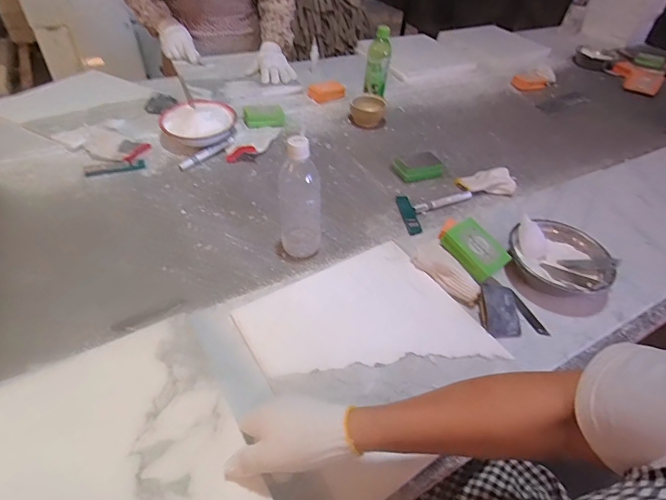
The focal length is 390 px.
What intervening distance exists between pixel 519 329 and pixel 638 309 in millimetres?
236

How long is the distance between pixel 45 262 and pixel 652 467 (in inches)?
29.87

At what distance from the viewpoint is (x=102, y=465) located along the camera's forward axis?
1.281 ft

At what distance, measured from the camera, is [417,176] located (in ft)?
2.77

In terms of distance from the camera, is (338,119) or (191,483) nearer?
(191,483)

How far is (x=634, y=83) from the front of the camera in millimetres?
1344

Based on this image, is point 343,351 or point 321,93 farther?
point 321,93

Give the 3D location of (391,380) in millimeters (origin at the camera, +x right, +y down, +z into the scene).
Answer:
(76, 168, 501)

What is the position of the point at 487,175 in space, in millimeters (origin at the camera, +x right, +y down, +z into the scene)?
(336, -162, 846)

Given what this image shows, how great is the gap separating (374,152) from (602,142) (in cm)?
62.1

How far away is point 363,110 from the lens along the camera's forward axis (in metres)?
0.99

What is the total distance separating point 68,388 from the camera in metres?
0.46

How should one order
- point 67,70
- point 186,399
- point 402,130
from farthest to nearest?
point 67,70 > point 402,130 > point 186,399

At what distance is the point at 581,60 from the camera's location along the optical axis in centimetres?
145.7

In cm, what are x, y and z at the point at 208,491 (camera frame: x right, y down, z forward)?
(-12.0, 23.3, 37.6)

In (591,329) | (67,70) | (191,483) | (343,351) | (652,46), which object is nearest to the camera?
(191,483)

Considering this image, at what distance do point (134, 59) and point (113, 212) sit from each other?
2102 millimetres

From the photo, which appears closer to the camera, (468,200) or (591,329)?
(591,329)

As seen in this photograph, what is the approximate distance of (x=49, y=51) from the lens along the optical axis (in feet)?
7.08

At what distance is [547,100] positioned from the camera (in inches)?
48.23

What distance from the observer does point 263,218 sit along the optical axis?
2.410 feet

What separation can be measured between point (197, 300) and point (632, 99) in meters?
1.46

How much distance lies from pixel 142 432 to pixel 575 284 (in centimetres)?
62.3
